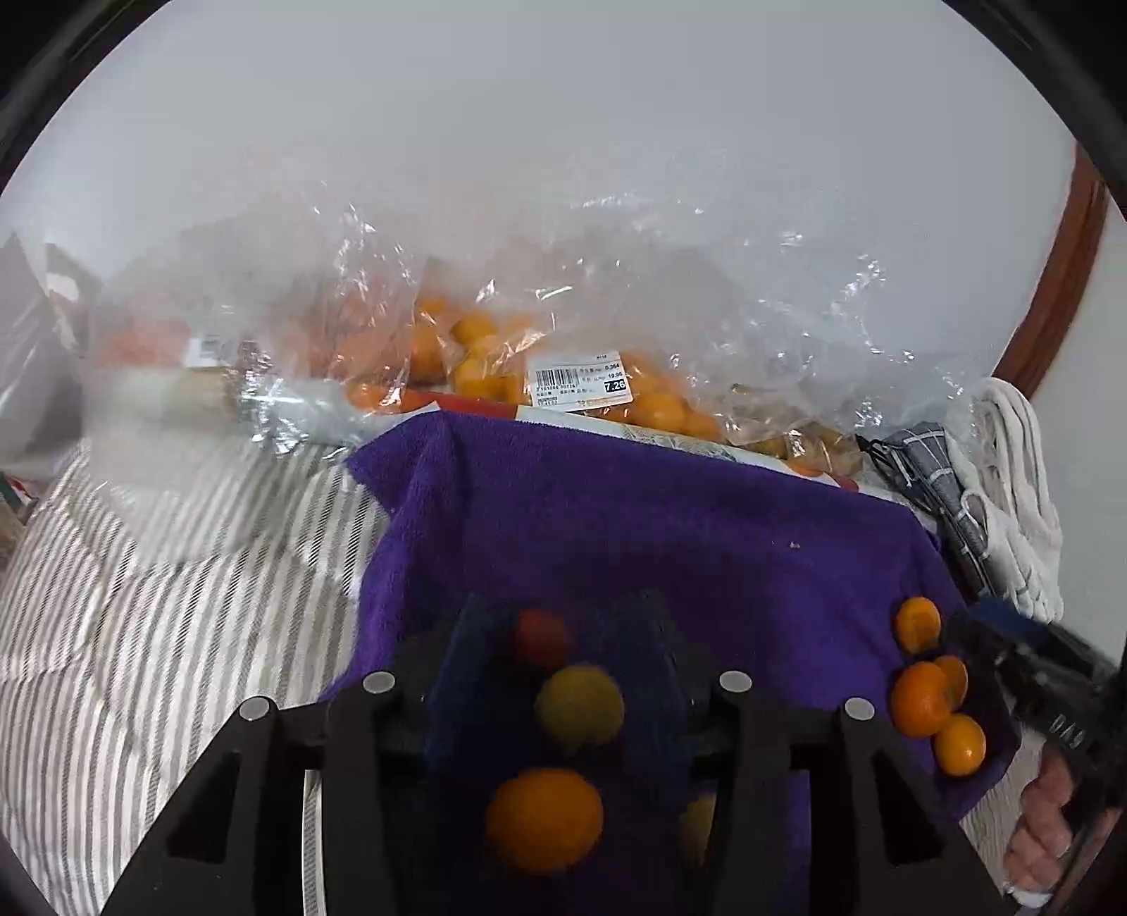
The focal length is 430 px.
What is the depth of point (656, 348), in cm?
25.7
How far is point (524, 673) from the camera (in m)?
0.134
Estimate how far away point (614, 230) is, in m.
0.246
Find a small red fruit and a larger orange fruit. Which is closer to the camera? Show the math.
Small red fruit: at (539, 638), depth ≈ 13.2 cm
Larger orange fruit: at (543, 818), depth ≈ 8.4 cm
Depths: 8.4 < 13.2
Closer: larger orange fruit
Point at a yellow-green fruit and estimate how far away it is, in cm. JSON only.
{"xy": [580, 707], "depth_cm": 11.5}
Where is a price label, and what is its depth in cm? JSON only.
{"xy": [580, 386], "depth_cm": 24.2}
